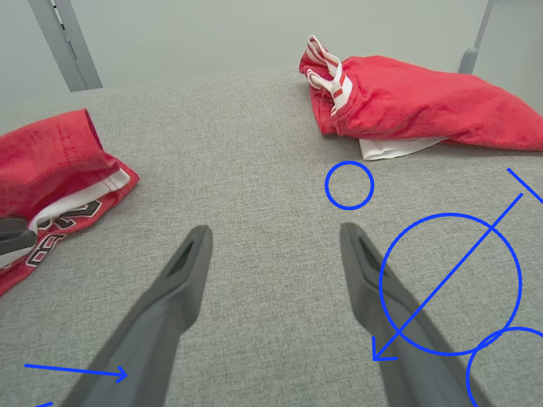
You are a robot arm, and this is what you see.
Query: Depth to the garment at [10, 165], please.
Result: It's about 18.9 cm away.
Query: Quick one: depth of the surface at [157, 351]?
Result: 6.6 cm or so.
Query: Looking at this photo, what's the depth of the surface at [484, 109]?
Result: Somewhere near 26.8 cm.
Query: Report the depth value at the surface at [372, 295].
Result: 8.1 cm or so.
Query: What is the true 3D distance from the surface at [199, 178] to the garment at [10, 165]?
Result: I'd say 11.9 cm.
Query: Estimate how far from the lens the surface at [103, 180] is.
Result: Depth: 21.0 cm.
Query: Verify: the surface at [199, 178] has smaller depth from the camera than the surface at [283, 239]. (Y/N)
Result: N
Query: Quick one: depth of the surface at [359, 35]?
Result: Maybe 78.7 cm.
